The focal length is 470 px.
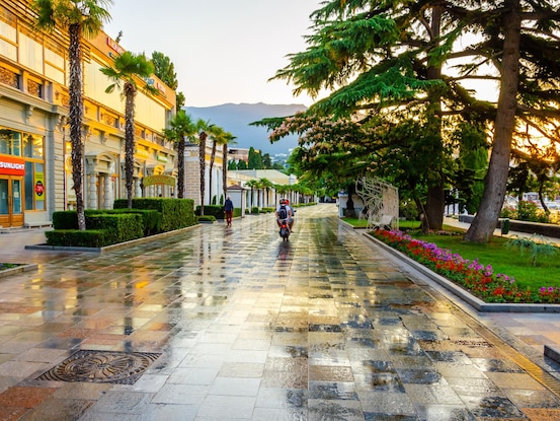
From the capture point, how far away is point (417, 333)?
6107mm

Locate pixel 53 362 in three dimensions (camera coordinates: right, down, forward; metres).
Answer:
(-2.35, 1.57, 4.84)

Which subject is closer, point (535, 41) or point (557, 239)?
point (535, 41)

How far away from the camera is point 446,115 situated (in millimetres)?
18786

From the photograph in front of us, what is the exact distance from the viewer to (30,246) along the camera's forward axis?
47.8ft

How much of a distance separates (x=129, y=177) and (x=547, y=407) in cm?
1896

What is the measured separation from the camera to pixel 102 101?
1192 inches

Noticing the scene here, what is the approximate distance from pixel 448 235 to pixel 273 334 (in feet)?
51.5

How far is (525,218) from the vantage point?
26685mm

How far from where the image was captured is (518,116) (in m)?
18.0

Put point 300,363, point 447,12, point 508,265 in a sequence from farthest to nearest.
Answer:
1. point 447,12
2. point 508,265
3. point 300,363

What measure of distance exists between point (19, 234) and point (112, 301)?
1429 centimetres

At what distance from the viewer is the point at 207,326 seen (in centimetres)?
630

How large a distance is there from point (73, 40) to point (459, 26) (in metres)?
12.4

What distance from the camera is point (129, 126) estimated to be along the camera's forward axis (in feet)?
68.8

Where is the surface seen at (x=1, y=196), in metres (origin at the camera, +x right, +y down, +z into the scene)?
(-12.48, -0.63, 20.92)

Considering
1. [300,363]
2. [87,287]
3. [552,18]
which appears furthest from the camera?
[552,18]

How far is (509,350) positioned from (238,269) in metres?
6.79

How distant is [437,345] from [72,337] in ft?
14.5

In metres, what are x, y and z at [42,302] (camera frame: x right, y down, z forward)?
(-3.80, 1.47, 7.46)

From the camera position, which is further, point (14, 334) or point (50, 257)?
point (50, 257)

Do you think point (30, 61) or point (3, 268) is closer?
point (3, 268)

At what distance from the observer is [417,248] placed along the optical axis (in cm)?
1330
